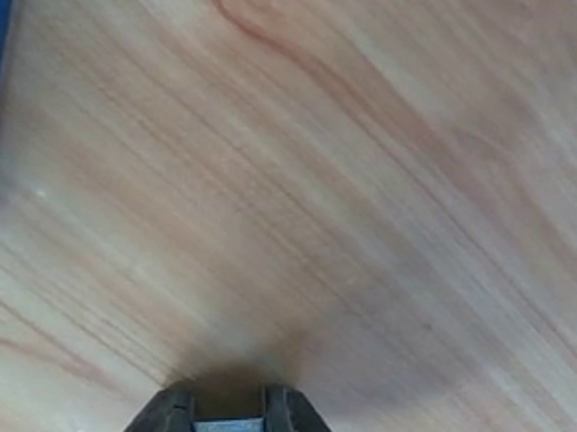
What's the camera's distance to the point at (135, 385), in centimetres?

14.4 centimetres

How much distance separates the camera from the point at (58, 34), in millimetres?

106 millimetres

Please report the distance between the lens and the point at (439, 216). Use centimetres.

12.6 centimetres

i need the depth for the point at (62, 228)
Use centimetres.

12.3 centimetres

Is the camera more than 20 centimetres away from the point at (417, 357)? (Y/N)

N

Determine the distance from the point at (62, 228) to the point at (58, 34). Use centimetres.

3.0 centimetres

